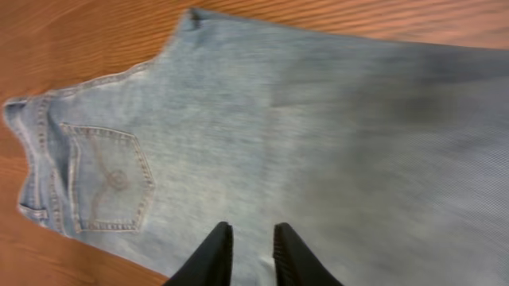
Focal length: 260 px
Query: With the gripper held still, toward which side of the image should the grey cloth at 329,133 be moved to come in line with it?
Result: left
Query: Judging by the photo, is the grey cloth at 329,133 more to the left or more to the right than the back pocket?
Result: right
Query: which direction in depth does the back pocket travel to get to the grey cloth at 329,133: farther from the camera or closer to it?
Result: closer
